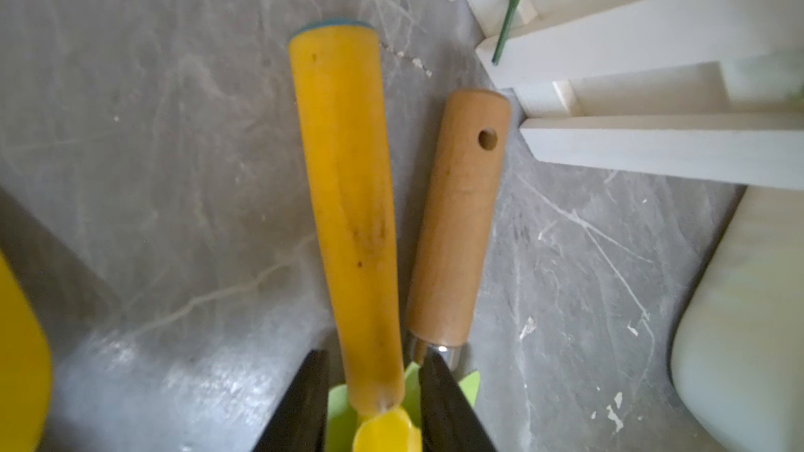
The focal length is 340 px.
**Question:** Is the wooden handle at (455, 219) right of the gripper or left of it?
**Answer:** Right.

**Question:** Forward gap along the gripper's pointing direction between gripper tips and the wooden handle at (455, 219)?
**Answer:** 1.2 inches.

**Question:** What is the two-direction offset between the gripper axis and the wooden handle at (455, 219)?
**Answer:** Right by 1.1 inches / up by 1.0 inches.

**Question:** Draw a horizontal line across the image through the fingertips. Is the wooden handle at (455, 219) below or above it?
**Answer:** Above.

